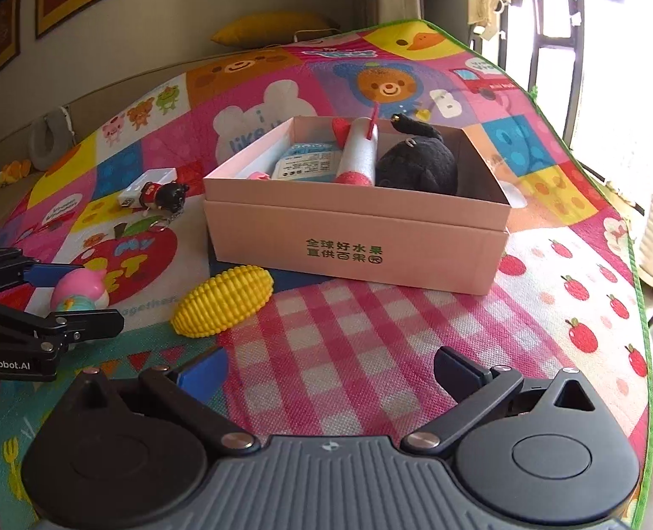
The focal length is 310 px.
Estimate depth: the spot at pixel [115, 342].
Approximately 16.9 centimeters
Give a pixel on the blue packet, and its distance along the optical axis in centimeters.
[308, 159], 27.4 centimeters
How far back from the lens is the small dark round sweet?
Not in this picture
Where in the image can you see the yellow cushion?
[274, 29]
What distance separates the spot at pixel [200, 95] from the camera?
Approximately 42.0 centimeters
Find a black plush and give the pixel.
[418, 164]
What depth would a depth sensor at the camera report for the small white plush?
Not in the image
